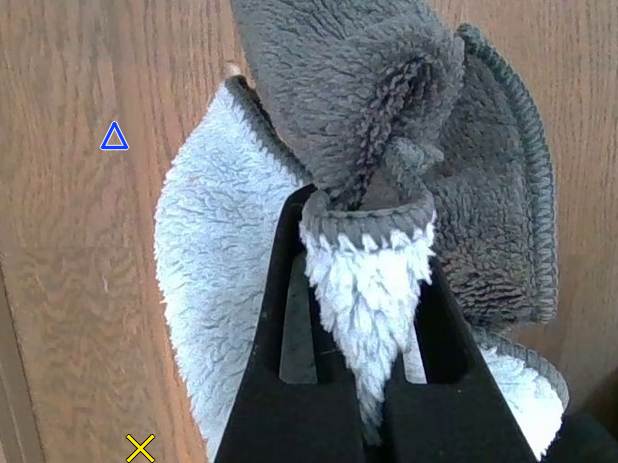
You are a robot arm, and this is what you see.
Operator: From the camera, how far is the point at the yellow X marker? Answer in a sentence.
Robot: The z-distance from the camera to the point at the yellow X marker is 59.1 centimeters.
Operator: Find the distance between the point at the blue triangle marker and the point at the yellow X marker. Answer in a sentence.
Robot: The distance of the point at the blue triangle marker from the point at the yellow X marker is about 32.5 centimeters.
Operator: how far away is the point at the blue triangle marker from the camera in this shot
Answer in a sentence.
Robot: Relative to the camera, the point at the blue triangle marker sits at a depth of 45.5 centimeters.
